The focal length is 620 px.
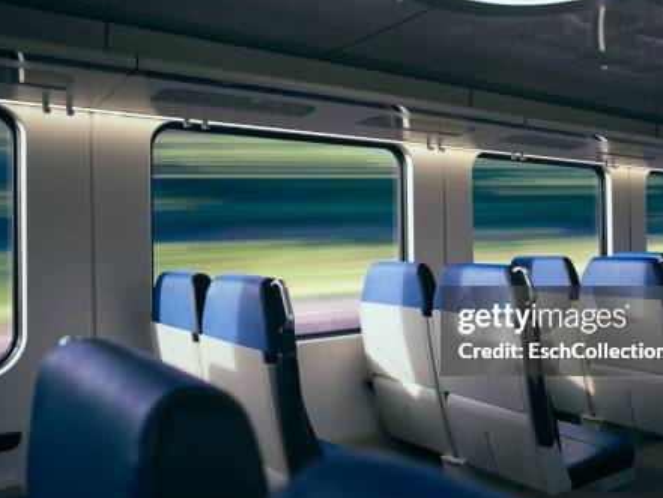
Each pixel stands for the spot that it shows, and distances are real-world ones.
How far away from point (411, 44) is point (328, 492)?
11.0 ft

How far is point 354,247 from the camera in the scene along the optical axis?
489 cm

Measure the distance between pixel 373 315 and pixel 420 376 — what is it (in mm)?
457

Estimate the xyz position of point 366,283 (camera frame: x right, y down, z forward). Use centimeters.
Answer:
(21, 20, 366)

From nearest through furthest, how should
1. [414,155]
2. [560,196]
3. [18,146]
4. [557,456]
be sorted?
[557,456] < [18,146] < [414,155] < [560,196]

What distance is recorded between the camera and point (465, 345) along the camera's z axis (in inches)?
118

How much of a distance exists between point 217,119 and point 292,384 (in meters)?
2.03

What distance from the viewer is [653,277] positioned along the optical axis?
361 cm

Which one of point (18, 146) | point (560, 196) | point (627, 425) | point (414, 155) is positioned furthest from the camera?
point (560, 196)

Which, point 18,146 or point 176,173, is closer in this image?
point 18,146

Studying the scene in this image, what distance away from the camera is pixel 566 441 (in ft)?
10.4

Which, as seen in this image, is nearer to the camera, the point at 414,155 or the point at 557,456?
the point at 557,456

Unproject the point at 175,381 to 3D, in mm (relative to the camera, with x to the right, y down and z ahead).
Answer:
(-178, 151, 724)

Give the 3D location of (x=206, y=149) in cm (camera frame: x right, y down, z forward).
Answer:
(-82, -66, 411)

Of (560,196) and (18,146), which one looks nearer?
(18,146)

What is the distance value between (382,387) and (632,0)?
8.28 ft

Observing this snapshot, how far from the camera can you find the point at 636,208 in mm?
6801

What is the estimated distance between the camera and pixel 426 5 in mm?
2854

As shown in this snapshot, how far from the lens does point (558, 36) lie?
3.43 m

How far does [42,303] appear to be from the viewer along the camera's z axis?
3.32 metres

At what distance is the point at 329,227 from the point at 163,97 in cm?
205

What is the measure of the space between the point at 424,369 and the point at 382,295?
476 millimetres

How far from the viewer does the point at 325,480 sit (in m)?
0.52
